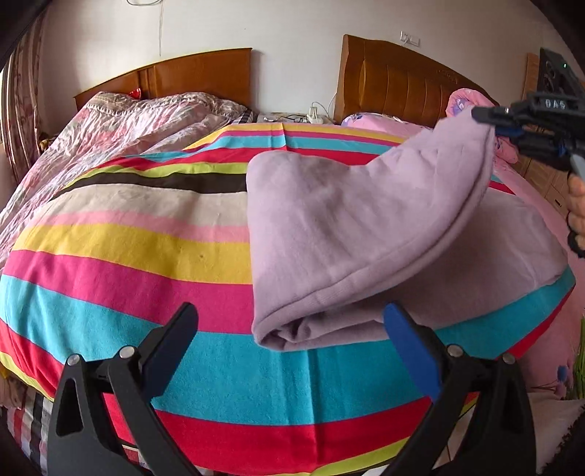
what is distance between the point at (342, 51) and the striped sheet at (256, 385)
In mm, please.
1751
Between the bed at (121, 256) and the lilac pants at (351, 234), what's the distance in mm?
195
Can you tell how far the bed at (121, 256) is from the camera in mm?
162
